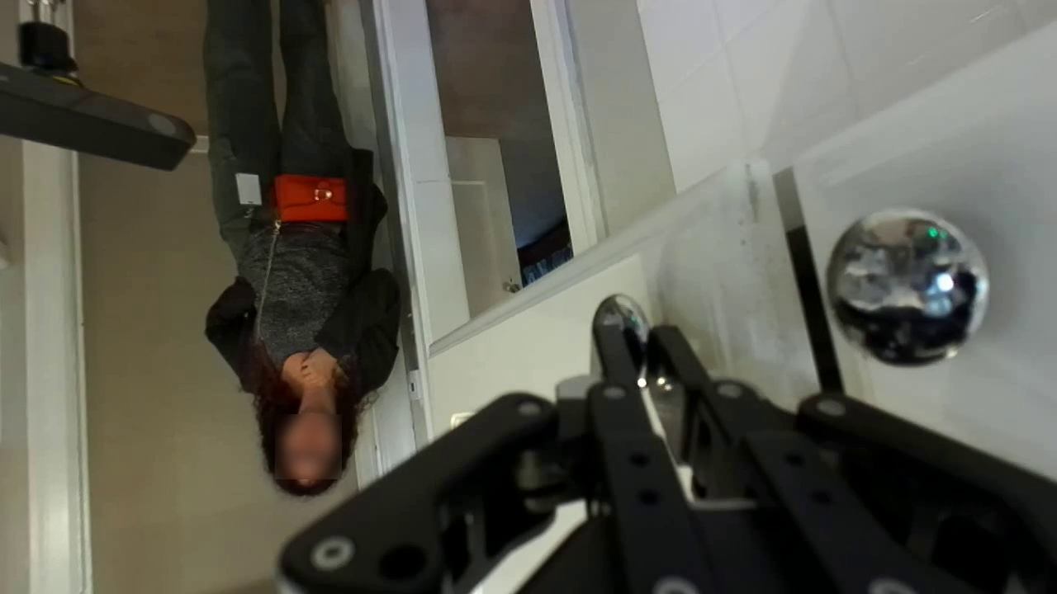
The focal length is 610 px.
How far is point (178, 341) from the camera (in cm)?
269.3
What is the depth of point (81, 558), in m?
1.522
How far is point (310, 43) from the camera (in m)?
1.906
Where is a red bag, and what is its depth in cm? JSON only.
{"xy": [310, 196], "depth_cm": 163.8}
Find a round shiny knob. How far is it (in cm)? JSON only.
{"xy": [908, 269], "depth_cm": 12.7}
